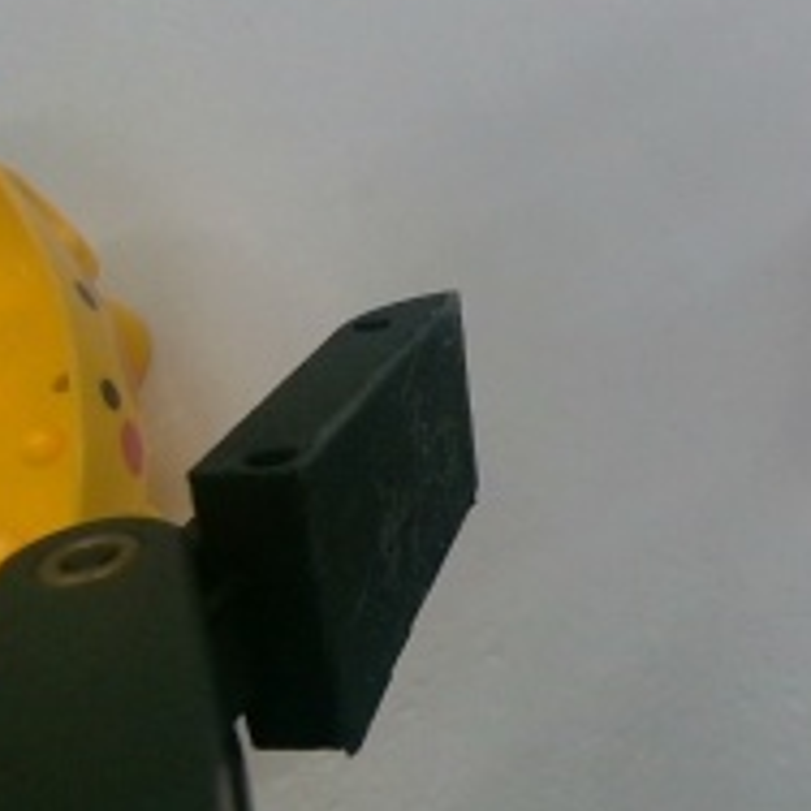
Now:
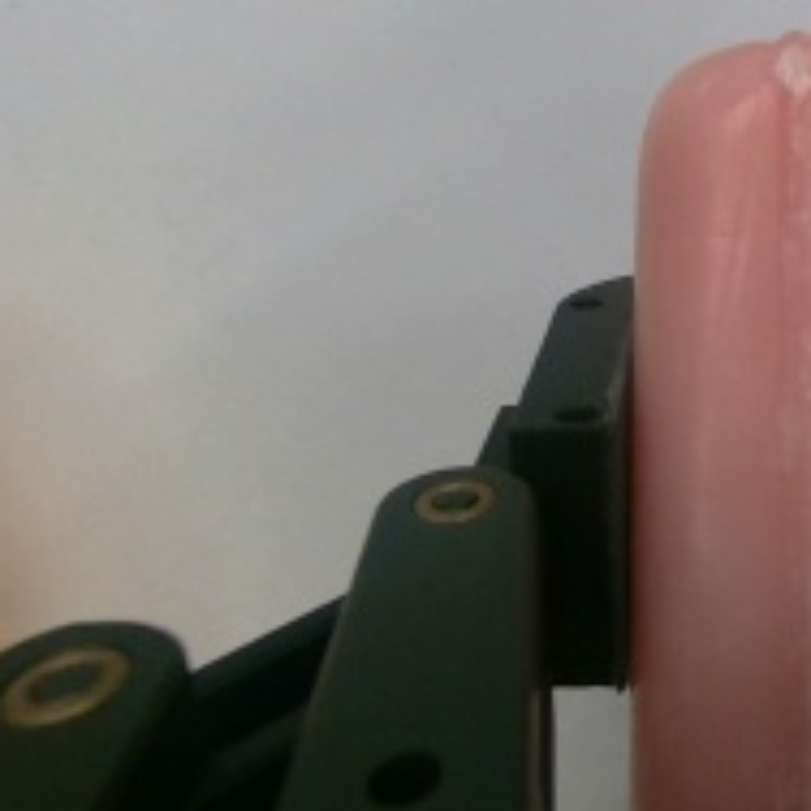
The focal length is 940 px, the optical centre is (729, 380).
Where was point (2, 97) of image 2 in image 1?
[236, 86]
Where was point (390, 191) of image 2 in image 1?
[540, 176]
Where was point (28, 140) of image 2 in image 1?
[254, 120]
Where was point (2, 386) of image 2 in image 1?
[223, 307]
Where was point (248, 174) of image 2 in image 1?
[426, 156]
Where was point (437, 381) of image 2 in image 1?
[571, 327]
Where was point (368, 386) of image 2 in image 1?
[515, 327]
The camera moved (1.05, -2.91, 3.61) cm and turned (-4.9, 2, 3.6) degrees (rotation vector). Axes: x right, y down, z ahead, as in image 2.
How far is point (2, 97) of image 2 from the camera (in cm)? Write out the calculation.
Match in image 1: (236, 86)
Lens distortion: too large to triangulate
Depth: about 19.4 cm
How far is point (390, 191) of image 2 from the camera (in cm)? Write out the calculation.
Match in image 1: (540, 176)
Lens distortion: small
With the camera's turn undone = (540, 176) rotated by (4.9, -2, -3.6) degrees = (486, 102)
Parallax in x = 486 - 390 = 96 px
Pixels from centre = 486 - 729 = -243 px
Depth = (focal length * move right - pixels from centre * move ahead) / parallax = (940 * 1.05 - (-243) * 3.61) / 96 = (987 - (-877.23)) / 96 = 1864.23 / 96 = 19.4 cm
